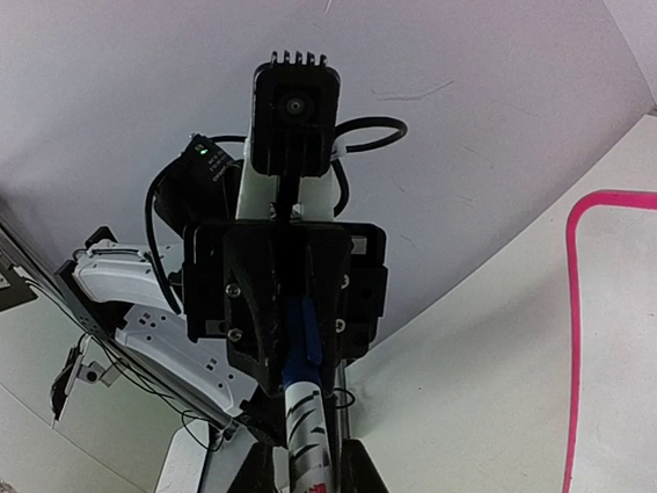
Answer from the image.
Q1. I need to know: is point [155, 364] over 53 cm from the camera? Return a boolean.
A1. true

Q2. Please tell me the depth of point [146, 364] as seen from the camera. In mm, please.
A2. 698

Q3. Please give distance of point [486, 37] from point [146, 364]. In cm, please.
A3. 82.1

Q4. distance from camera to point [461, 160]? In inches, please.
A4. 22.9

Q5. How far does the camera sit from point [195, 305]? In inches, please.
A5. 7.8

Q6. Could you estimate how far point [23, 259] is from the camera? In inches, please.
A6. 23.9

